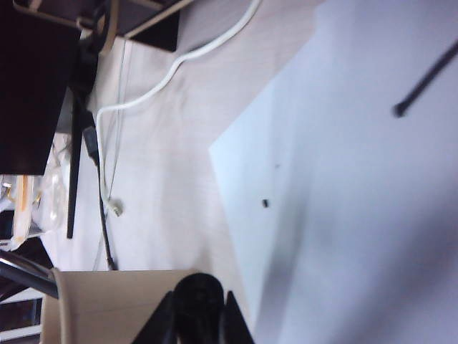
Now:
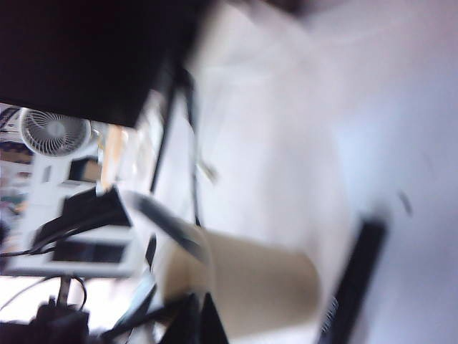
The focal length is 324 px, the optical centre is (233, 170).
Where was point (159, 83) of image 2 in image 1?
[56, 122]
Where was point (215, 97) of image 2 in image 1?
[112, 129]
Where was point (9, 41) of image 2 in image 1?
out of view
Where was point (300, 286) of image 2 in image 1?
hidden
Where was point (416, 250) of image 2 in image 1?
[278, 245]
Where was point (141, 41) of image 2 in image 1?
[23, 83]
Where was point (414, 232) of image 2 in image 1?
[274, 228]
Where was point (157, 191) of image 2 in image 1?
[75, 235]
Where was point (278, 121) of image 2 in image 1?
[163, 143]
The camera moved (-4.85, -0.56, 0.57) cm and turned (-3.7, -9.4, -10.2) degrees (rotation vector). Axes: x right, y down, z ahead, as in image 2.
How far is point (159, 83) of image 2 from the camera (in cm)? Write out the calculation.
Same point in image 1: (56, 122)
Lens distortion: small
Without the rotation = (56, 122) rotated by (3.7, 9.4, 10.2) degrees = (130, 80)
Parallax in x = 130 − 159 = -29 px
Pixels from centre = 130 − 233 = -103 px
Depth = (focal length × move right − pixels from centre × move ahead) / parallax = (324 × (-4.85) − (-103) × 0.57) / (-29) = (-1571.4 − (-58.71)) / (-29) = -1512.69 / (-29) = 52.2 cm
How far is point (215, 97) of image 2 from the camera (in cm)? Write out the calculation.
Same point in image 1: (112, 129)
Lens distortion: small
Without the rotation = (112, 129) rotated by (3.7, 9.4, 10.2) degrees = (179, 94)
Parallax in x = 179 − 215 = -36 px
Pixels from centre = 179 − 233 = -54 px
Depth = (focal length × move right − pixels from centre × move ahead) / parallax = (324 × (-4.85) − (-54) × 0.57) / (-36) = (-1571.4 − (-30.78)) / (-36) = -1540.62 / (-36) = 42.8 cm
